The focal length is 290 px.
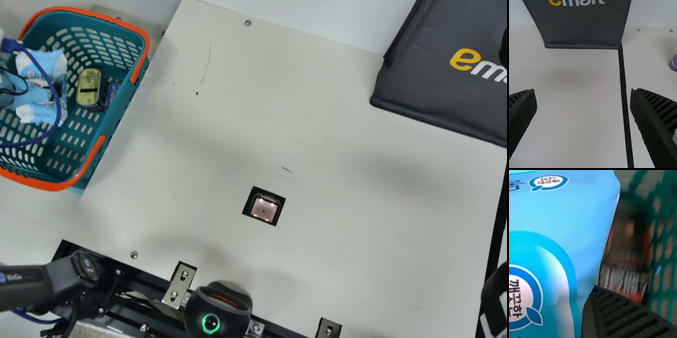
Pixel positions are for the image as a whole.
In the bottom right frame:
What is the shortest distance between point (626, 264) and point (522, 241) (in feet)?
0.683

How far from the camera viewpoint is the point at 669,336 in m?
0.090

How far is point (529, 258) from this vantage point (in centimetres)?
8.9

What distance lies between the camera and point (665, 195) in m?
0.320

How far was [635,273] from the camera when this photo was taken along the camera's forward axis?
29.0cm

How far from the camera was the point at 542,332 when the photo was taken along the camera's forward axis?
9.2 cm

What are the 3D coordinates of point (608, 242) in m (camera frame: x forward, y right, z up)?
(0.294, 0.015, 0.011)

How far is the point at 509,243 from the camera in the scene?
89mm

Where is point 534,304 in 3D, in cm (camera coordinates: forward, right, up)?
(9.0, -1.9, -1.6)

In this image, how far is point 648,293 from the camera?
0.294 metres

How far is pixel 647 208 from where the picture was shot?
35.1cm
